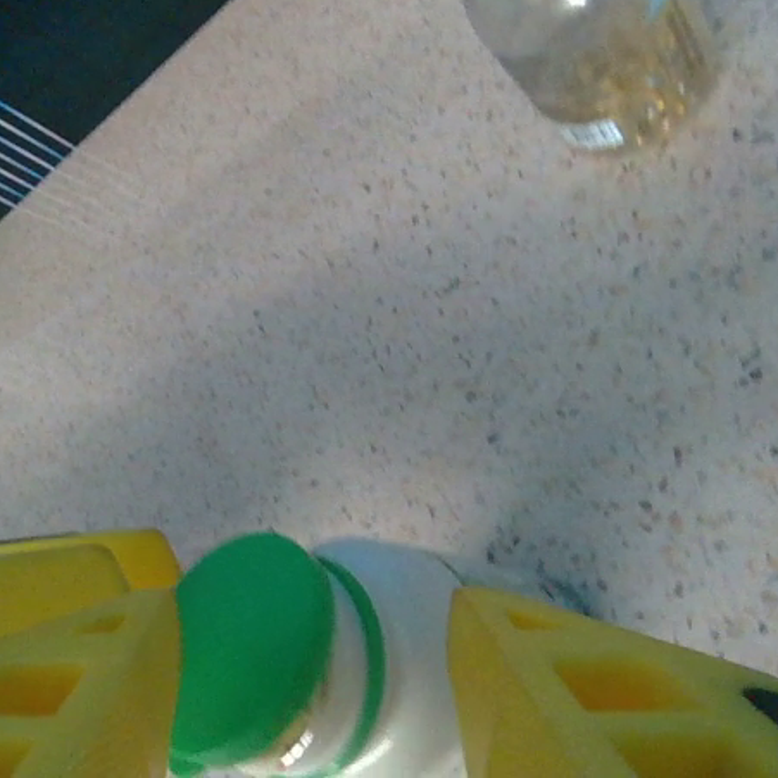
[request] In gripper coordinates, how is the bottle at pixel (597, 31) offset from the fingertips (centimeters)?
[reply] Right 7.3 cm, up 7.4 cm, forward 12.3 cm
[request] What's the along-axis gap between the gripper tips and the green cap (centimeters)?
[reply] 1.3 cm
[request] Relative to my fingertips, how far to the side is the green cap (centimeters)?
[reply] Left 0.9 cm
